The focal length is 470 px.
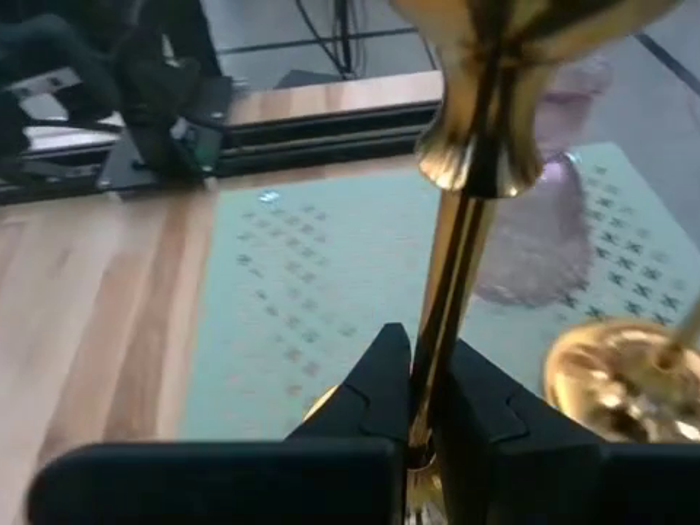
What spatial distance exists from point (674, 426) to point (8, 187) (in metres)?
0.63

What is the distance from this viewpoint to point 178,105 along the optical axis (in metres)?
0.49

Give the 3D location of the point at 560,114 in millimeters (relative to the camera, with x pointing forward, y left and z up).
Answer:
(153, -70, 49)

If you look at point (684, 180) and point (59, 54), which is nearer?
point (59, 54)

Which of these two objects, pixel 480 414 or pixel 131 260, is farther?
pixel 131 260

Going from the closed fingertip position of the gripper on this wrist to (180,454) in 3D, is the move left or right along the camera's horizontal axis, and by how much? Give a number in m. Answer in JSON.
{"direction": "left", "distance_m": 0.029}

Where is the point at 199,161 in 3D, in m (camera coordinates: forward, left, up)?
(0.508, 0.158, 0.107)

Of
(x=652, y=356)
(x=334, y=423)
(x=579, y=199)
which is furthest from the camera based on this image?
(x=579, y=199)

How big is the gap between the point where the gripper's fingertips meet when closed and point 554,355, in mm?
92

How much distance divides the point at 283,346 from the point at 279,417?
31mm

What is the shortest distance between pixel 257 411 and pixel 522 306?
4.48 inches

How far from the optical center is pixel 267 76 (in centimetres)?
234.8

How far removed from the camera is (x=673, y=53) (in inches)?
83.94

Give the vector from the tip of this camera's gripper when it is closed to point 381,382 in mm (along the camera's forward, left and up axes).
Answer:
(-33, 11, 0)

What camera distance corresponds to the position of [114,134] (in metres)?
0.57

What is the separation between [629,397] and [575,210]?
0.236 feet

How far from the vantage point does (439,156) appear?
6.3 cm

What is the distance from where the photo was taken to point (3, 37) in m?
0.28

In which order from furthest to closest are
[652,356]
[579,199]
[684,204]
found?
1. [684,204]
2. [579,199]
3. [652,356]

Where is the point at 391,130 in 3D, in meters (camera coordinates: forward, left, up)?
(0.527, -0.047, 0.147)

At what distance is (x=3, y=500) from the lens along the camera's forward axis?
32.1cm

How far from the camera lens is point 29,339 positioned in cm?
40.9

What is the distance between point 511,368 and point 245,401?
100mm

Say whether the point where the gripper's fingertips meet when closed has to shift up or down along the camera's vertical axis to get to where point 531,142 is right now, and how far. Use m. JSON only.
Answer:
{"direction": "up", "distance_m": 0.035}

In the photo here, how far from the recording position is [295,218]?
24.7 centimetres

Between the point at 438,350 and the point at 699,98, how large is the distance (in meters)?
2.41

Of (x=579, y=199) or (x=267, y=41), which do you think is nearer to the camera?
(x=579, y=199)
